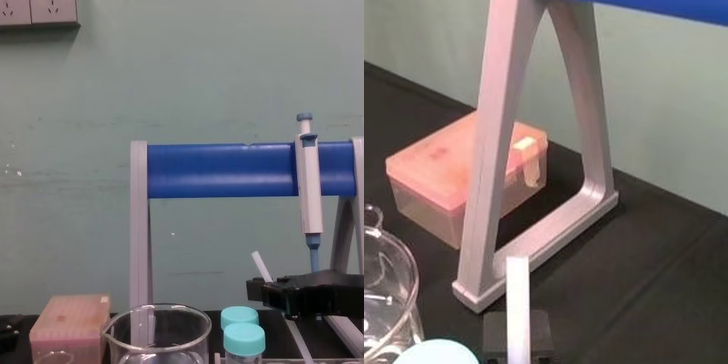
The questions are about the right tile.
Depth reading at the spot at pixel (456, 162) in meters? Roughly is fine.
0.42
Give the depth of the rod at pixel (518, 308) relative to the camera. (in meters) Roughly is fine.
0.16
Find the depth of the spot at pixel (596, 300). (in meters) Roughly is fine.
0.37
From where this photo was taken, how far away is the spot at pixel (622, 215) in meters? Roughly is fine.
0.44
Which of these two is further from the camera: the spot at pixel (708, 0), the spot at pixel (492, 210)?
spot at pixel (492, 210)
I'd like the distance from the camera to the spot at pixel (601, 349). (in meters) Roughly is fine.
0.34
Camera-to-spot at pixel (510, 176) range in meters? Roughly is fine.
0.42
